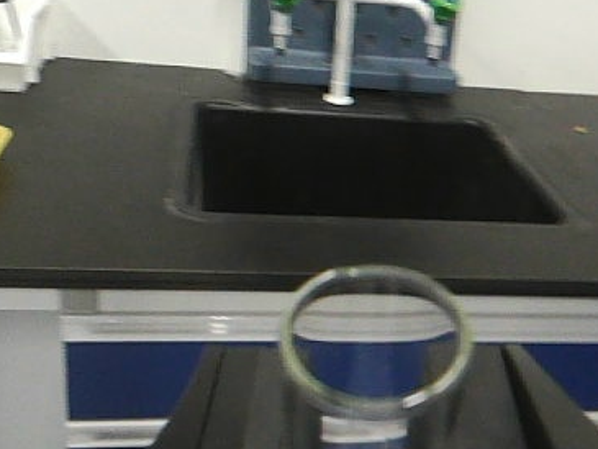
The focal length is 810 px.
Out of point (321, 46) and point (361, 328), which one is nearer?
point (361, 328)

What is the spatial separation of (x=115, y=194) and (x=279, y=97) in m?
0.49

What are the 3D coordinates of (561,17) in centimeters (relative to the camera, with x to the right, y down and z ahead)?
(52.3, -41.4, 157.1)

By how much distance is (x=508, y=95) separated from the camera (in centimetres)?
157.8

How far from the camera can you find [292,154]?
4.623 ft

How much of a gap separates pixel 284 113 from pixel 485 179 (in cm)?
36.4

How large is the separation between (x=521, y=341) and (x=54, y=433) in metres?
0.80

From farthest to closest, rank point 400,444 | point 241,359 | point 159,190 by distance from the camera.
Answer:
point 159,190 > point 241,359 > point 400,444

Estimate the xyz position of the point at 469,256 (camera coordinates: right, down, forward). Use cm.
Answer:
(20.5, 3.9, 96.6)

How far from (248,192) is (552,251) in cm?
60.5

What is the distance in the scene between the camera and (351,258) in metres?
0.93

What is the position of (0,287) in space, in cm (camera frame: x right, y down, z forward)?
(-30.6, 6.4, 86.9)

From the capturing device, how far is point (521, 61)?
5.272 feet

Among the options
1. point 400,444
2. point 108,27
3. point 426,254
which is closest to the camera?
point 400,444

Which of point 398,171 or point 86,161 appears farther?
point 398,171

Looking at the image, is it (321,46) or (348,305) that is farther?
(321,46)

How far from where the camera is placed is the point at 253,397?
0.11 meters

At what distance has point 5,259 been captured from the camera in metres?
0.87

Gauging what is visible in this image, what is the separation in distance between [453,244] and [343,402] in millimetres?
914

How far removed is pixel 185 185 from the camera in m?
1.07

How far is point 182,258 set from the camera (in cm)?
90.5

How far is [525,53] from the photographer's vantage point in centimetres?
160.0

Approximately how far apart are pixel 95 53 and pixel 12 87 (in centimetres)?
24.4
